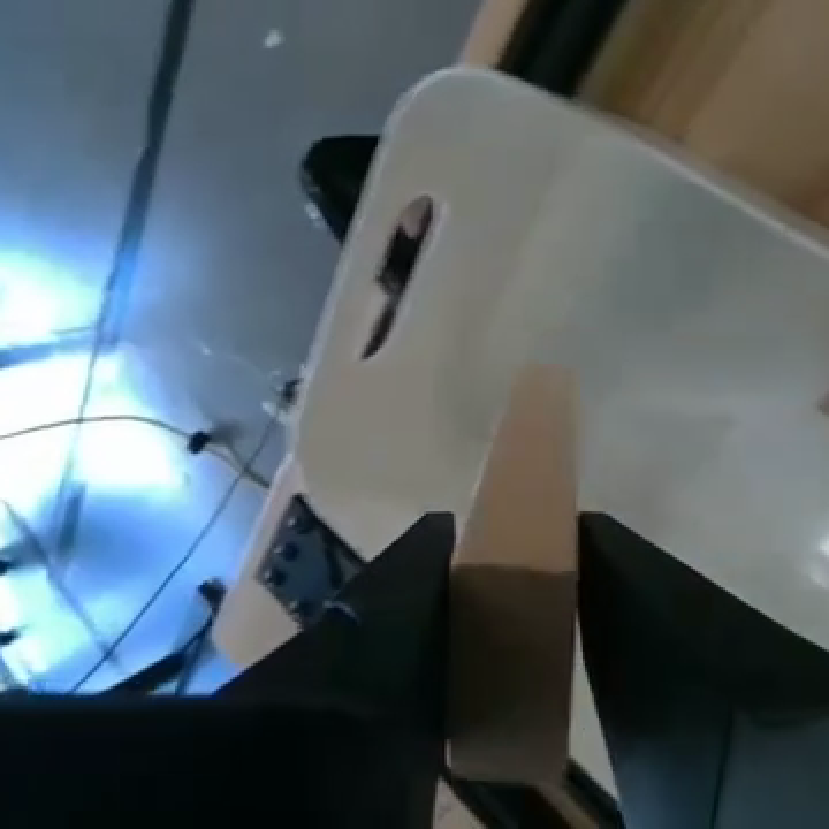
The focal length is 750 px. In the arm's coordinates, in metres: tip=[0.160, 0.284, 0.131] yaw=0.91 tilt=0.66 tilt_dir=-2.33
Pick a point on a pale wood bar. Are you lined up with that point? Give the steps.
Pale wood bar: at (516, 565)
Where the gripper would land if lowered straight down: (787, 376)
Offset right in the image ≈ 0.010 m, after correcting for the viewing angle (in raw pixels, the point is left of the landing spot)
Offset up in the image ≈ 0.009 m, after correcting for the viewing angle (in raw pixels, the point is below the landing spot)
Image right, in the arm's axes = (cos(yaw), sin(yaw)) = (cos(0.91), sin(0.91)) = (0.614, 0.790)
Image up, in the arm's axes = (-sin(yaw), cos(yaw)) = (-0.790, 0.614)
Move = offset right * image right + offset up * image up = 0.010 * (0.614, 0.790) + 0.009 * (-0.790, 0.614) = (-0.001, 0.013) m
New position = tip + move = (0.160, 0.284) + (-0.001, 0.013) = (0.159, 0.297) m
Distance to move = sqrt((-0.001)^2 + 0.013^2) = 0.013 m
Lined up (within 0.02 m)? 0.013 < 0.02, so yes
